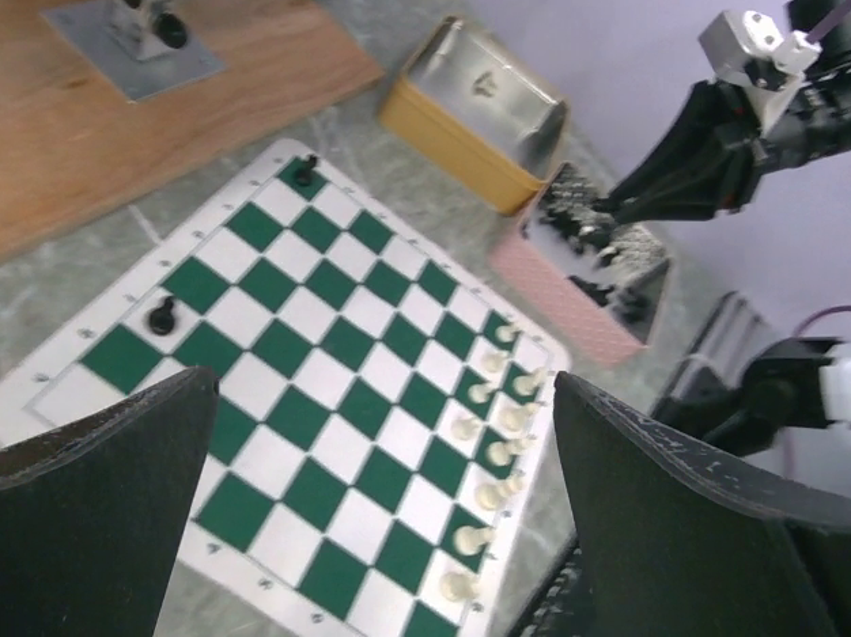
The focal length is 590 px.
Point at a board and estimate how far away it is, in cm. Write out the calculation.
Location: (345, 328)
Edges: (123, 276), (517, 530)
Apparent span = √((517 − 123)² + (530 − 276)²) = 469 px
Real span ≈ 33.5 cm
Distance from the camera = focal length × real span / apparent span = 590 × 33.5 / 469 = 42.1 cm
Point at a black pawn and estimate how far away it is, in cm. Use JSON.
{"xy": [161, 317], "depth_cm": 37.2}
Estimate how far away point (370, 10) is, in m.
0.689
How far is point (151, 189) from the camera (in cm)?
42.5
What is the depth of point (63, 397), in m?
0.337
